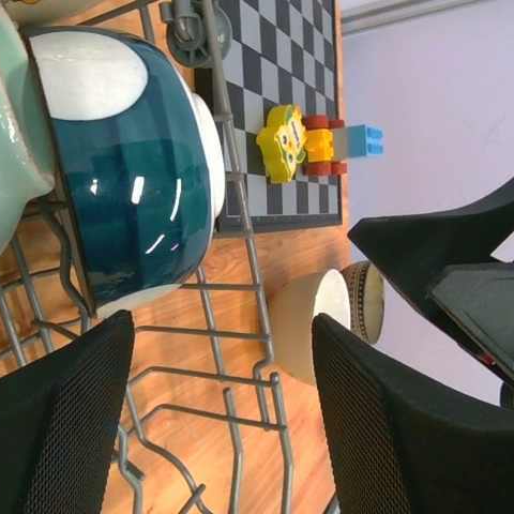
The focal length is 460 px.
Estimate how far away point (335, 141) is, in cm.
48.1
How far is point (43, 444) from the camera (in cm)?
7.5
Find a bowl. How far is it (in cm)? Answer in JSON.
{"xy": [139, 152], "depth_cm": 14.3}
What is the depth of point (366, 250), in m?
0.234
